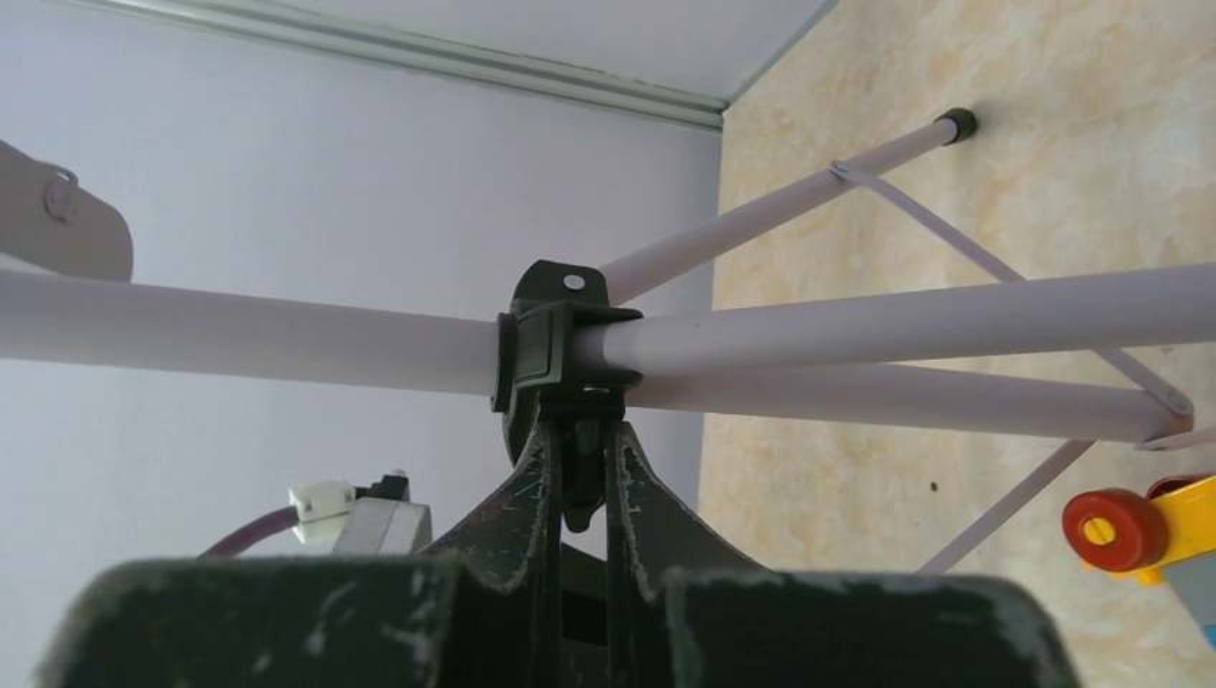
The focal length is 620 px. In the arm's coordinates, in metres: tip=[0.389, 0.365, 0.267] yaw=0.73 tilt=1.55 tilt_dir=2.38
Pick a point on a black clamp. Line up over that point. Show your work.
Black clamp: at (564, 393)
Where the gripper would land: (591, 433)
Offset right in the picture ~ 0.011 m, ignoring height (the point only appears left of the landing spot because of the viewpoint)
Offset up in the picture ~ 0.003 m
Picture right, in the arm's axes = (cos(yaw), sin(yaw)) = (cos(0.73), sin(0.73)) = (0.745, 0.667)
Picture up, in the arm's axes = (-sin(yaw), cos(yaw)) = (-0.667, 0.745)
Move = offset right * picture right + offset up * picture up = 0.011 * (0.745, 0.667) + 0.003 * (-0.667, 0.745) = (0.006, 0.010) m
New position = tip + move = (0.389, 0.365) + (0.006, 0.010) = (0.395, 0.375) m
Length of the move = sqrt(0.006**2 + 0.010**2) = 0.012 m
Lined up already (within 0.02 m)? 0.012 < 0.02, so yes
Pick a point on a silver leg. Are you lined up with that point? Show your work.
Silver leg: at (1150, 307)
Where the gripper would land: (591, 433)
Offset right in the picture ~ 0.077 m
Offset up in the picture ~ -0.004 m
Picture right, in the arm's axes = (cos(yaw), sin(yaw)) = (cos(0.73), sin(0.73)) = (0.745, 0.667)
Picture up, in the arm's axes = (-sin(yaw), cos(yaw)) = (-0.667, 0.745)
Move = offset right * picture right + offset up * picture up = 0.077 * (0.745, 0.667) + (-0.004) * (-0.667, 0.745) = (0.060, 0.048) m
New position = tip + move = (0.389, 0.365) + (0.060, 0.048) = (0.449, 0.413) m
Length of the move = sqrt(0.060**2 + 0.048**2) = 0.077 m
Lined up (within 0.02 m)? 0.077 >= 0.02, so no
